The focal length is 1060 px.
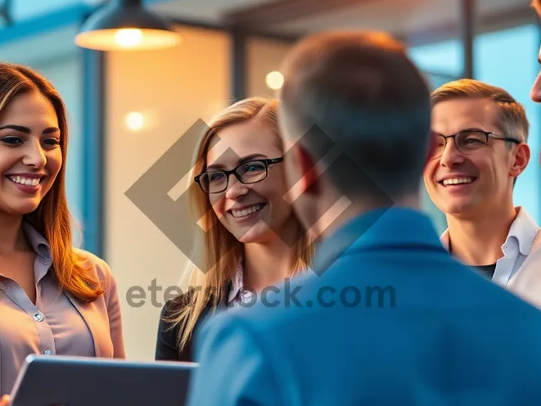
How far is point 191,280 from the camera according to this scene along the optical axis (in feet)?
8.42

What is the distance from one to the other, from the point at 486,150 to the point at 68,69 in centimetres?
516

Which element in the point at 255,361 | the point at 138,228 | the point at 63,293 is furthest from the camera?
the point at 138,228

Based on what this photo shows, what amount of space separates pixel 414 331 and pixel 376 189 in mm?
167

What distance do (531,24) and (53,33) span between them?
317 centimetres

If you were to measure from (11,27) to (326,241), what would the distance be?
6.48m

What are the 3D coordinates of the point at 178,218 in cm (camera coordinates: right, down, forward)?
(-25, 4, 288)

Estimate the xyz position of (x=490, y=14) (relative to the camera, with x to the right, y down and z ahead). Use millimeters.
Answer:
(1313, -1125, 6319)

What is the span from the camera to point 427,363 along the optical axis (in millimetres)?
1123

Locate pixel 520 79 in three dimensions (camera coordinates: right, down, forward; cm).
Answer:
(143, -70, 606)

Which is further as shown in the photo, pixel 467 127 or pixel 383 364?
pixel 467 127

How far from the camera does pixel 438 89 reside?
285cm

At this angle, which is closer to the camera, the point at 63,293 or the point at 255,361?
the point at 255,361

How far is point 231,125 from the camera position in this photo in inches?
96.3

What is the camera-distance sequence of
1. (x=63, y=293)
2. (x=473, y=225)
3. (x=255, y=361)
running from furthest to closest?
1. (x=473, y=225)
2. (x=63, y=293)
3. (x=255, y=361)

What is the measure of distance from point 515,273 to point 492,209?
18 cm

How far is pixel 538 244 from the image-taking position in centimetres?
270

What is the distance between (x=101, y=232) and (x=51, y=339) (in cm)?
473

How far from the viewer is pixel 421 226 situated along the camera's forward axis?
119 centimetres

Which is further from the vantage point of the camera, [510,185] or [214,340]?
[510,185]

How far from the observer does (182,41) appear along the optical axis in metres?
7.08

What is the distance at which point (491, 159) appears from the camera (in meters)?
2.72

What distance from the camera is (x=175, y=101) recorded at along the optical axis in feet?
23.4
